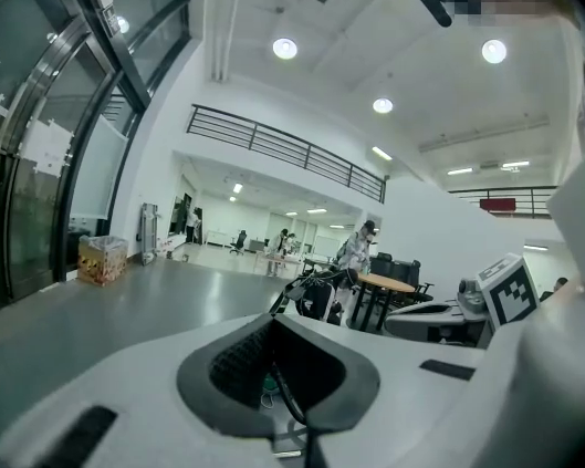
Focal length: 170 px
(1) Camera-to-surface at column 354, row 159 range? Answer in feet. A rough figure will do.
Solution: About 17 feet.
(2) Give me the range from the camera to the surface at column 187, row 112. Answer in feet. A rough figure will do.
Solution: That's 9 feet.
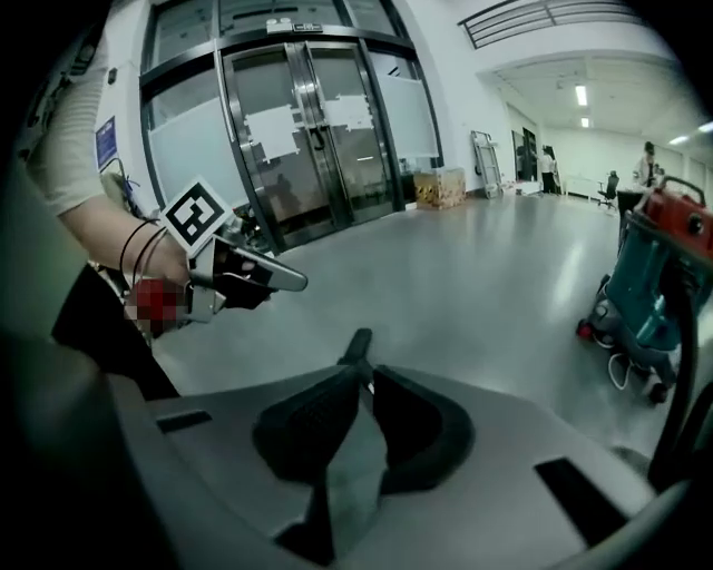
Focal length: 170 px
(3) Camera-to-surface at column 480, row 295 range? Answer in feet. A rough figure will do.
Solution: About 2 feet.
(4) Give me the range from the camera to the surface at column 217, row 187. Answer in feet. A rough figure will do.
Solution: That's 4 feet.
